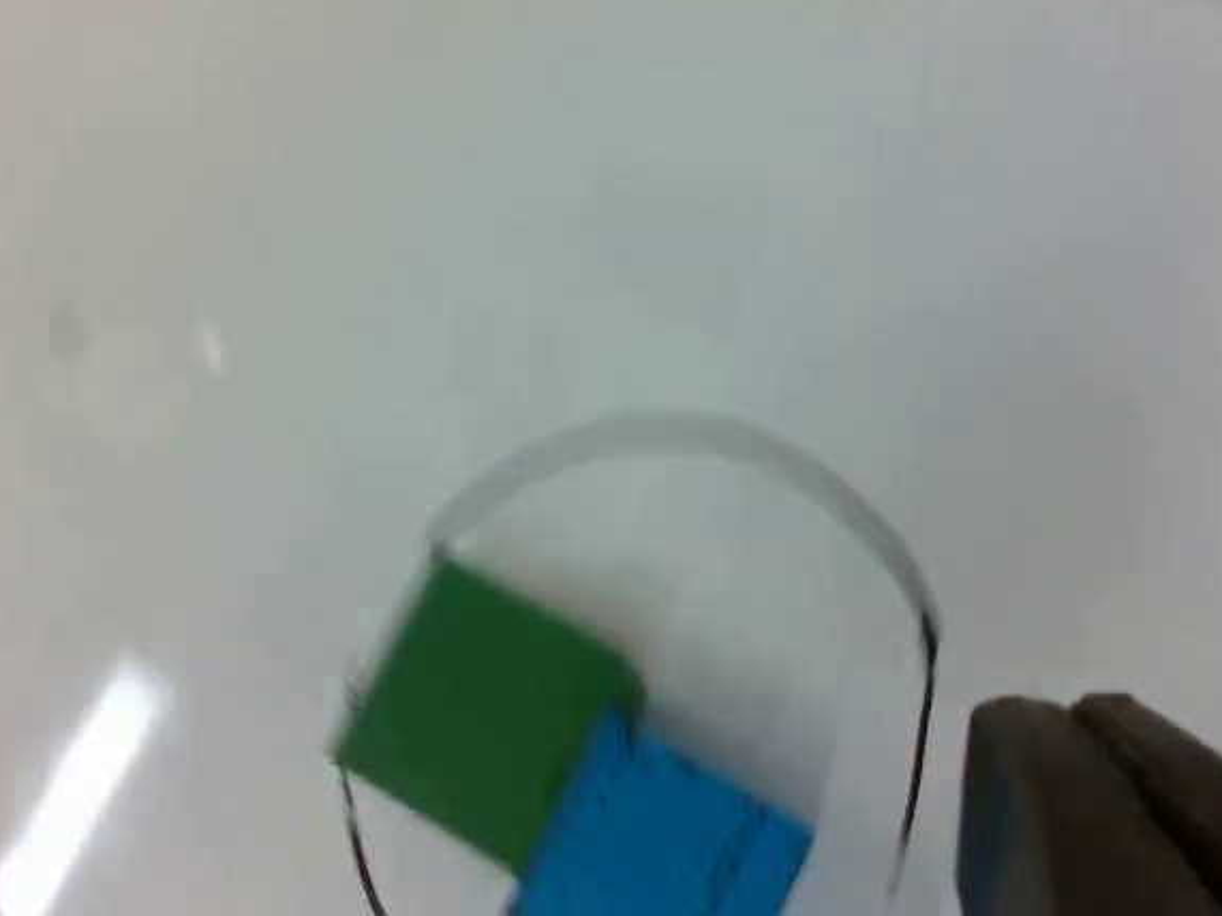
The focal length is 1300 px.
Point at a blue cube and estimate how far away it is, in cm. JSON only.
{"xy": [651, 835], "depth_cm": 25.7}
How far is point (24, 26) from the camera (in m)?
0.402
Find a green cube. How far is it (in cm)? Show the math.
Position in the image: (489, 692)
Edge pixels: (425, 817), (550, 614)
Apparent span = sqrt((550 - 425)^2 + (817 - 614)^2) = 238 px
Actual span: about 4.8 cm
Distance = focal length * actual span / apparent span = 1300 * 4.8 / 238 = 26.2 cm
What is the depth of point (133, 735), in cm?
33.4
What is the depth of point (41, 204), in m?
0.384
